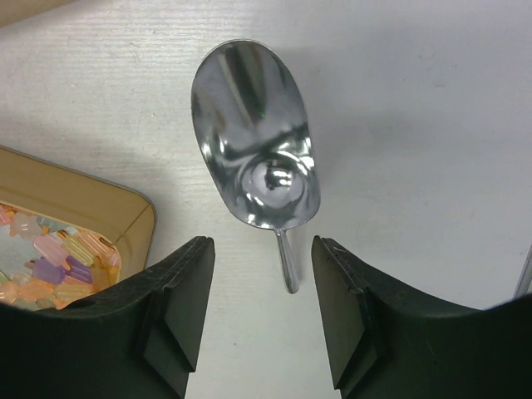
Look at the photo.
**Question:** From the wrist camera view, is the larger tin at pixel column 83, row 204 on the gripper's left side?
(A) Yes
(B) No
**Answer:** (A)

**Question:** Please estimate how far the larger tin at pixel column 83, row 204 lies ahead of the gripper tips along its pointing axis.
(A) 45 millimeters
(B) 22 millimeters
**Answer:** (A)

